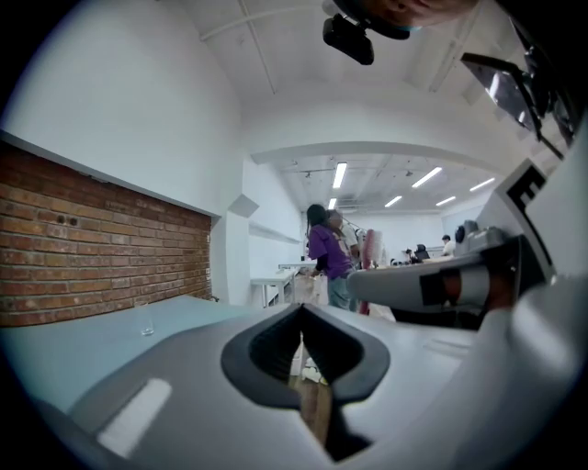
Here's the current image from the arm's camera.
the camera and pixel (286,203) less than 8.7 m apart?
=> yes
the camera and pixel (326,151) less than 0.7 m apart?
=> no
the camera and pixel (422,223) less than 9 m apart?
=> yes
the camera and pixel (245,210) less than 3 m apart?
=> yes
